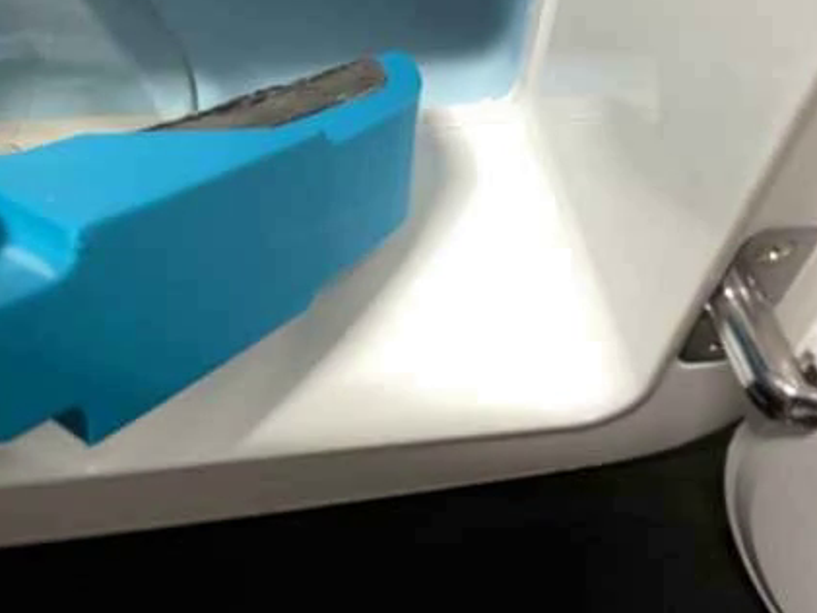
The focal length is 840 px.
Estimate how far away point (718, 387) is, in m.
0.145
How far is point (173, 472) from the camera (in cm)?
14.2
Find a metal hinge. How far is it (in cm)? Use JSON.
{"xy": [740, 332], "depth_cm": 12.6}
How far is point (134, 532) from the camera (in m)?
0.160
